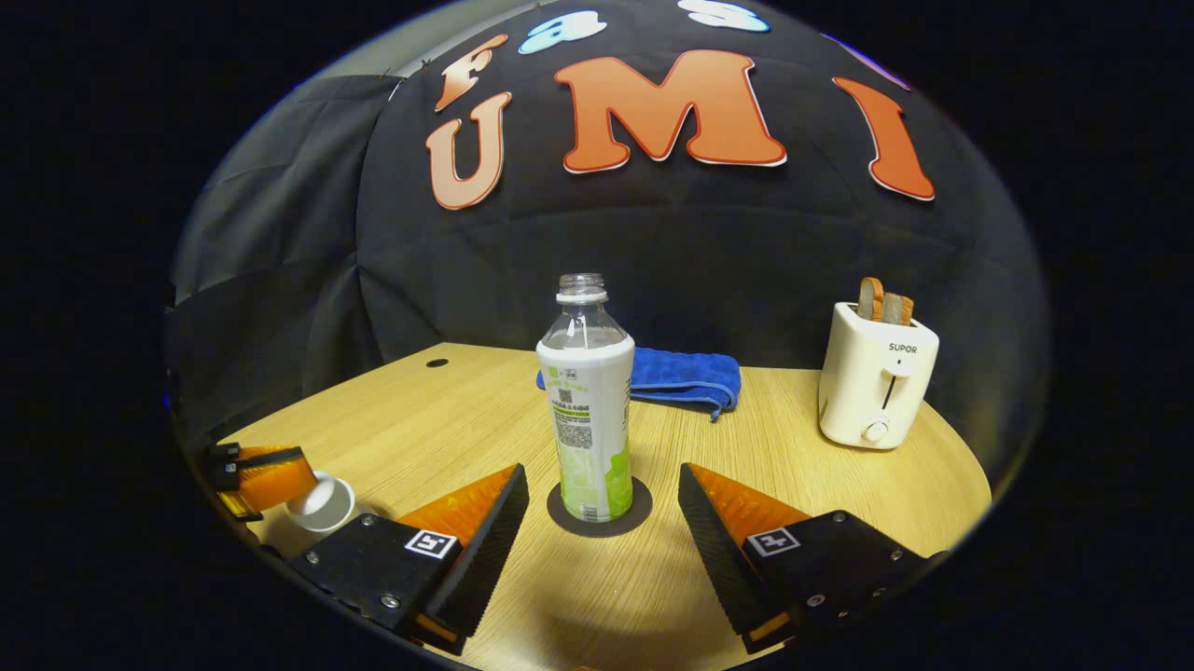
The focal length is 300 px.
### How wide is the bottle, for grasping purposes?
About 4.7 centimeters.

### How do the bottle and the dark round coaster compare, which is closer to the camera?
Going with the bottle.

